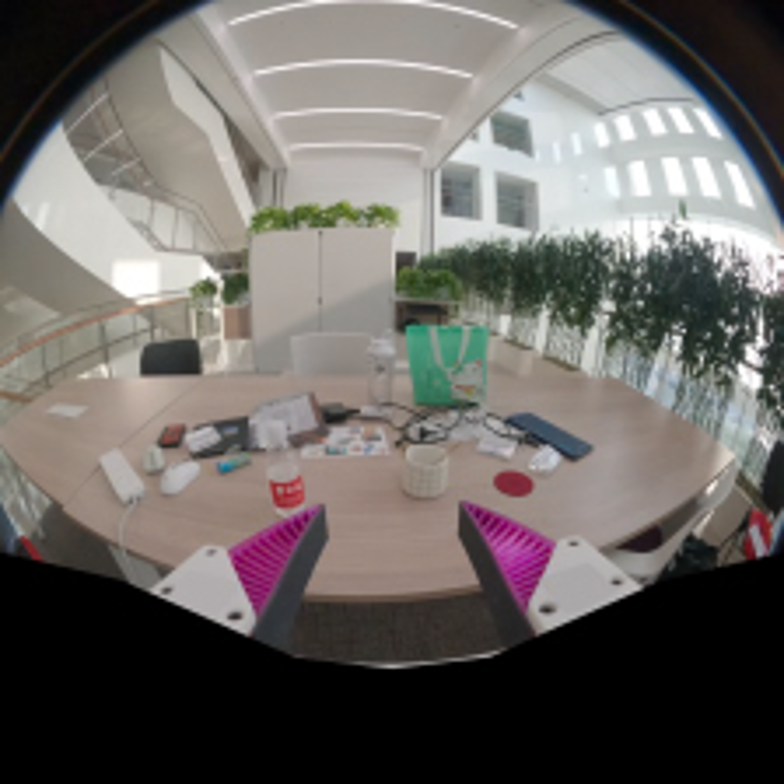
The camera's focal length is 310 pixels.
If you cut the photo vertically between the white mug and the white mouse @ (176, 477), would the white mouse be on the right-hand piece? no
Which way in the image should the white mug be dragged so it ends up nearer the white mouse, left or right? left
